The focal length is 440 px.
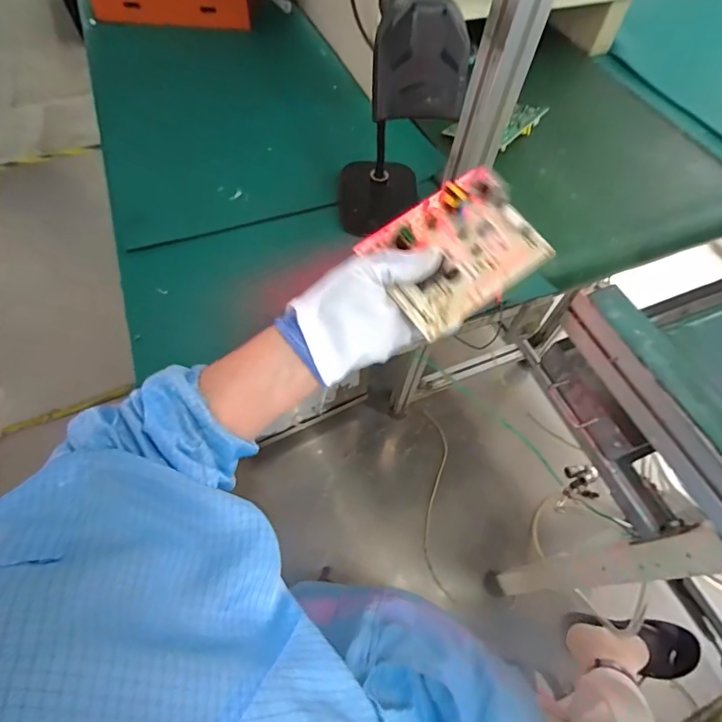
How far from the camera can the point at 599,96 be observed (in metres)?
0.72

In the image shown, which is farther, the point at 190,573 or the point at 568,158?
the point at 568,158

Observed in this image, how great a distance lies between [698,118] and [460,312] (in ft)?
2.21

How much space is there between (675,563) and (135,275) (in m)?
0.66

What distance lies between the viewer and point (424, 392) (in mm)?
1134

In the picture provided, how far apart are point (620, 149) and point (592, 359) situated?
0.39 meters

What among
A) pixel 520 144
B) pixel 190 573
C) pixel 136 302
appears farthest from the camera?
pixel 520 144

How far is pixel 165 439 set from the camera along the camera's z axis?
0.30m

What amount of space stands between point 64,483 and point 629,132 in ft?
2.80

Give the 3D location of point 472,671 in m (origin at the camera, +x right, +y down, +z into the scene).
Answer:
(0.124, 0.347, 0.506)

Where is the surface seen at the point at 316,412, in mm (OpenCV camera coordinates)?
(-112, 126, 1096)

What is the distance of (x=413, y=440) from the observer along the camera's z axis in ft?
3.88

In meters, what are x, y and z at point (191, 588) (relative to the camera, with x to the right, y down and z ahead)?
(-0.093, 0.124, 0.245)

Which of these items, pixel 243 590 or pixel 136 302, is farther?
pixel 136 302

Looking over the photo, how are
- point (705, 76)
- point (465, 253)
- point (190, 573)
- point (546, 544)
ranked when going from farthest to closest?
1. point (546, 544)
2. point (705, 76)
3. point (465, 253)
4. point (190, 573)

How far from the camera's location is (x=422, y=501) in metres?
1.11

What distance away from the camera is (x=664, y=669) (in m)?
0.82

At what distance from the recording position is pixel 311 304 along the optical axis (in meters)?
0.32

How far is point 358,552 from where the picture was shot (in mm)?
1047

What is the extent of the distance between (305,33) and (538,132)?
48.1cm

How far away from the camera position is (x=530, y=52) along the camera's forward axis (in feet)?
1.37

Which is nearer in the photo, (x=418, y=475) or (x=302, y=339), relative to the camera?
(x=302, y=339)

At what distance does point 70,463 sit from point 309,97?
61.8 cm
